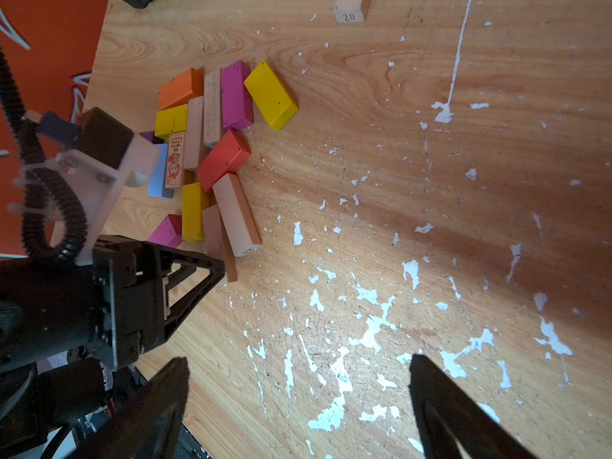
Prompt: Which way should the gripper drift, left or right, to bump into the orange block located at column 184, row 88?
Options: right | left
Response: left

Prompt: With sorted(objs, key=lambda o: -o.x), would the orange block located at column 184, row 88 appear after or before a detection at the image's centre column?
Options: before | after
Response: after

